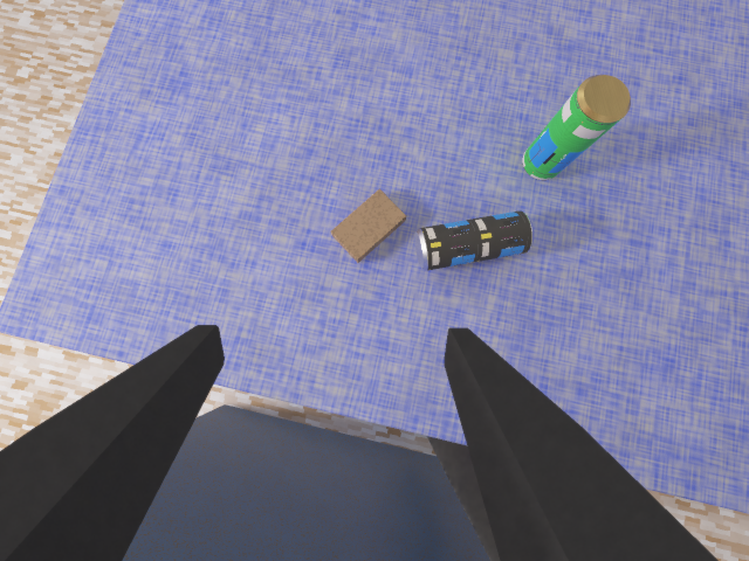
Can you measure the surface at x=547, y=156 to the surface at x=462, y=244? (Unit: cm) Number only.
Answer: 15.3
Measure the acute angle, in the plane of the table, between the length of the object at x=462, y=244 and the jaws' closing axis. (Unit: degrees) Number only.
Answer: 11
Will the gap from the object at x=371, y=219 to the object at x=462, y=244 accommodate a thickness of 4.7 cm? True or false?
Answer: False.
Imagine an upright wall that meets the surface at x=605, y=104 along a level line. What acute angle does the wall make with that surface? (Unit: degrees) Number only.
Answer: 90
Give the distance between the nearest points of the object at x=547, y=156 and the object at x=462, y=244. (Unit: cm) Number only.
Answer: 6.7
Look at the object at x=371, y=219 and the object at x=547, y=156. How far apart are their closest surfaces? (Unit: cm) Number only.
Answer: 17.7
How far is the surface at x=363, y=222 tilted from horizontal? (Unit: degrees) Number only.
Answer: 0
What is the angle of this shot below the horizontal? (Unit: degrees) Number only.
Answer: 81
